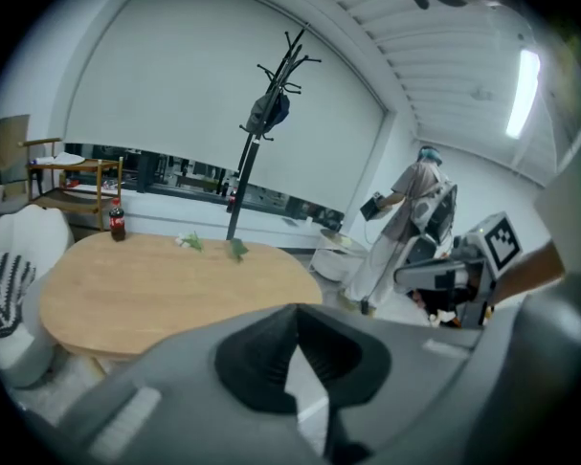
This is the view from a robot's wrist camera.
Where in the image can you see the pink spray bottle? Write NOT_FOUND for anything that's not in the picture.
NOT_FOUND
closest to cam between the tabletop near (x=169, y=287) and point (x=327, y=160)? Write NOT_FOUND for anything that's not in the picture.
The tabletop near (x=169, y=287).
